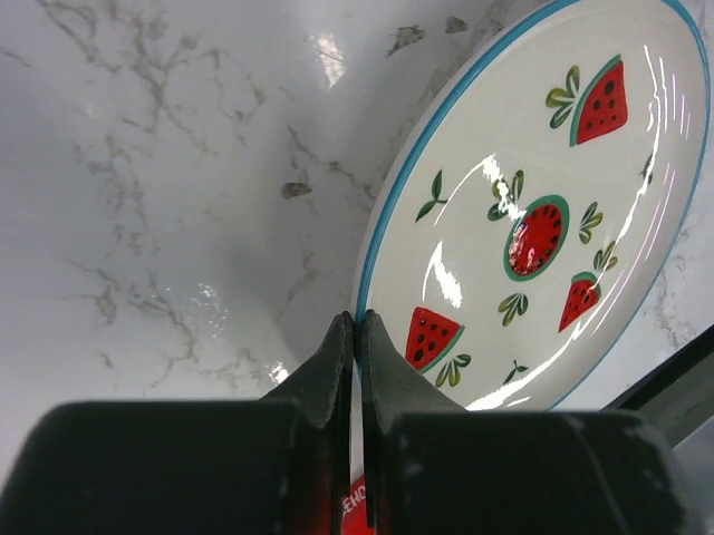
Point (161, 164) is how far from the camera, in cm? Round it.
13 centimetres

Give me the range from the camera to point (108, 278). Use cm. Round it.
14 centimetres

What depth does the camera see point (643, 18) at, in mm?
166 millimetres

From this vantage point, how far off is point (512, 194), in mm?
179 millimetres

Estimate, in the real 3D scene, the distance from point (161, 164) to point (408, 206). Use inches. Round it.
3 inches

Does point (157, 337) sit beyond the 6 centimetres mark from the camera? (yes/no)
yes

